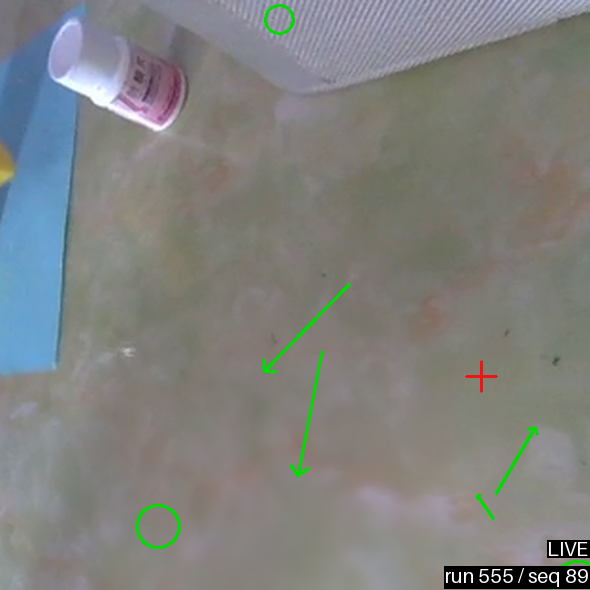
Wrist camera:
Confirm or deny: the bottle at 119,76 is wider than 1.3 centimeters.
Yes
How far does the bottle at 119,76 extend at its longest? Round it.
About 6 centimeters
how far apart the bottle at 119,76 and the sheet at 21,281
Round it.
About 15 centimeters
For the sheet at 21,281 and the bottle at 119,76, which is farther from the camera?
The sheet
